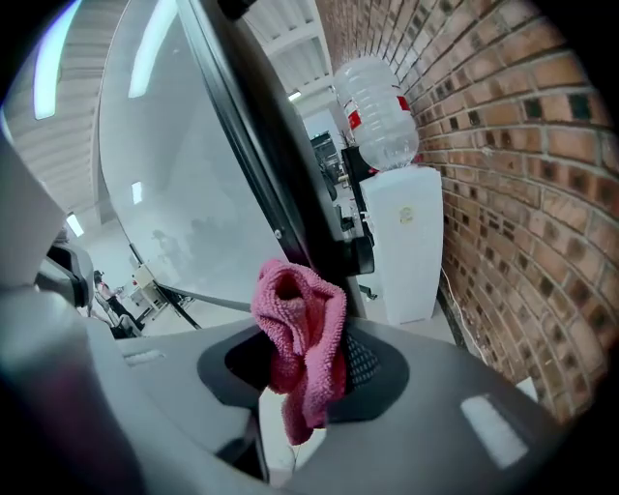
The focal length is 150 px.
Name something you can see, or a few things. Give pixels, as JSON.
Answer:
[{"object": "cloth", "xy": [301, 338]}, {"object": "white water dispenser", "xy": [406, 242]}, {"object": "bottle", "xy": [377, 106]}]

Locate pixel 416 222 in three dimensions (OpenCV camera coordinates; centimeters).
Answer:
(44.1, -8.5, 51.3)

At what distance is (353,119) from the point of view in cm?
47.4

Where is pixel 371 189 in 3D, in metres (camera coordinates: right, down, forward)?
(0.243, -0.204, 0.510)

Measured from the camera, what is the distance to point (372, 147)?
1.650 ft

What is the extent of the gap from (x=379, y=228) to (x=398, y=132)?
39.3 centimetres

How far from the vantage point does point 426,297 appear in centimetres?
68.9

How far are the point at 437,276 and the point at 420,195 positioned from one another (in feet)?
1.496

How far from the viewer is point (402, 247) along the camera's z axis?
586mm

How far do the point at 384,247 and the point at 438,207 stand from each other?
28.2 centimetres

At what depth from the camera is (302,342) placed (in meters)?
0.081

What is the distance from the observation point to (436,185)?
0.416 meters

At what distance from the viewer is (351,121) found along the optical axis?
0.491 meters

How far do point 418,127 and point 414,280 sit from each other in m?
0.825

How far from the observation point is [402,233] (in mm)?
554
